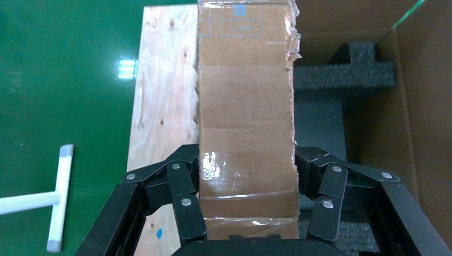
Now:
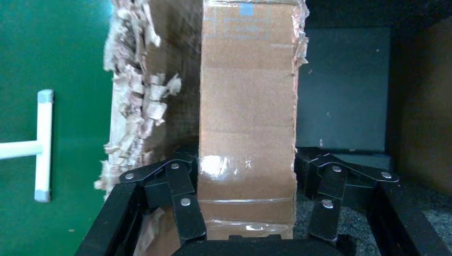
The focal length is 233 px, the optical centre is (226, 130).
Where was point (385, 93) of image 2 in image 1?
[344, 145]
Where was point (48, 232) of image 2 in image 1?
out of view
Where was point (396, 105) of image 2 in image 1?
[353, 153]
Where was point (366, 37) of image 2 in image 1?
[326, 107]
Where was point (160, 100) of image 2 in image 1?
hidden
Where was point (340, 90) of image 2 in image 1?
[312, 144]
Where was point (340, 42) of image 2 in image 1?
[308, 111]
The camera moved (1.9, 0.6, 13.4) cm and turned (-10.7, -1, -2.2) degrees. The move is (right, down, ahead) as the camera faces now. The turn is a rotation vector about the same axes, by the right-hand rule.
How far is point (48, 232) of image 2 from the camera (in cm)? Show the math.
In image 1: out of view, so can't triangulate
Depth by eye ~ 38.9 cm
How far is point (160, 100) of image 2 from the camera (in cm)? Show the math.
In image 1: hidden, so can't triangulate
Depth by eye ~ 14.7 cm
